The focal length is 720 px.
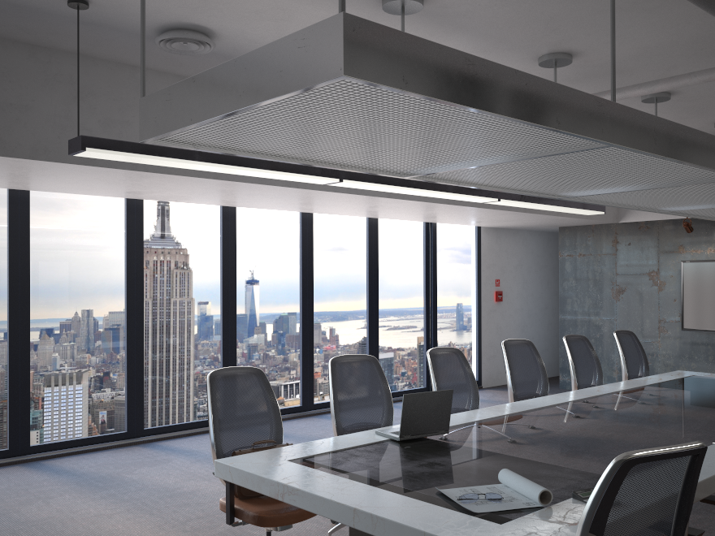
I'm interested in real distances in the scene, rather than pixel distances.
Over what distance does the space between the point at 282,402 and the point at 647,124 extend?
6.31 m

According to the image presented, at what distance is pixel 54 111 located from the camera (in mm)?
5167

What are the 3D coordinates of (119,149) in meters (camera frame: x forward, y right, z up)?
(4.38, -1.44, 0.71)

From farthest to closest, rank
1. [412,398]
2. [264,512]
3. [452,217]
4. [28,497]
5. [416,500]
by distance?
[452,217] > [28,497] > [412,398] > [264,512] > [416,500]

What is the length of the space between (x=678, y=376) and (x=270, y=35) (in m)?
4.98

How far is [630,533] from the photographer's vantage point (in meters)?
2.39

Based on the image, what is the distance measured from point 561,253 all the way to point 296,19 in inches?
303

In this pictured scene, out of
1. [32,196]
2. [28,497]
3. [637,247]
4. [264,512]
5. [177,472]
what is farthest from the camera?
[637,247]

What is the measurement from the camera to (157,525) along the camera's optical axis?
196 inches

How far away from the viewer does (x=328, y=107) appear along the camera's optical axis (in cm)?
265

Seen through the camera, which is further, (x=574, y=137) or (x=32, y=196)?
(x=32, y=196)

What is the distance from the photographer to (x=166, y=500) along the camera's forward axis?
5534mm

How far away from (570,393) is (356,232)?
446 cm

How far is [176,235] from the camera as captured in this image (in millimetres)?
7942

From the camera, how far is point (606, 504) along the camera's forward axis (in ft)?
7.24

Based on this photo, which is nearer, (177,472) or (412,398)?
(412,398)

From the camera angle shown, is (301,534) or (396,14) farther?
(301,534)

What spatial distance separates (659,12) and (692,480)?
323 centimetres

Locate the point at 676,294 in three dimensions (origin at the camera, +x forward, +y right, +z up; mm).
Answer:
(9926, 4408, -365)

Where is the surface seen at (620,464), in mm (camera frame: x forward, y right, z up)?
(2177, 799, -597)

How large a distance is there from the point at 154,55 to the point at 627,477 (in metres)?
4.45

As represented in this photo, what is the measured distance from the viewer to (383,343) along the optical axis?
32.9ft

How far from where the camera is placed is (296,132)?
309 centimetres
